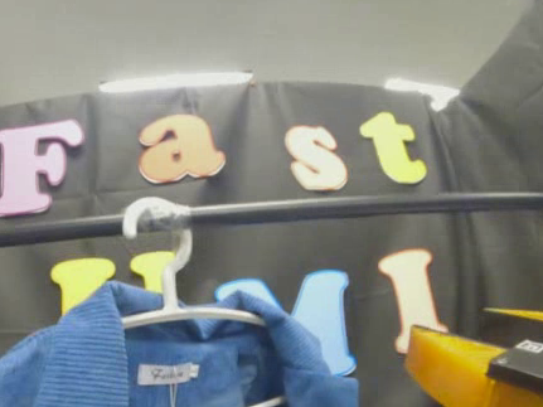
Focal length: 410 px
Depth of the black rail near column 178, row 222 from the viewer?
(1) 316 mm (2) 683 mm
1
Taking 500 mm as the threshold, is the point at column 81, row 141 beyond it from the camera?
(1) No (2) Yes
2
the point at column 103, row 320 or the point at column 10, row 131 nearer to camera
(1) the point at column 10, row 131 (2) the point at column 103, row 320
2
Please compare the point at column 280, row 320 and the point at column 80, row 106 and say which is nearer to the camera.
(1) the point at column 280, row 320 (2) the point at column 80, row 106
1
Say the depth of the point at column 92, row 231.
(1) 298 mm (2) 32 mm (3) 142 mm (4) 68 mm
1
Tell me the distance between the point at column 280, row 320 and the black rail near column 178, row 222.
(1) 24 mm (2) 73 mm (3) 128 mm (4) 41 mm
3
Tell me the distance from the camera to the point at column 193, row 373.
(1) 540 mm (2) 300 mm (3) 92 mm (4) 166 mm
2
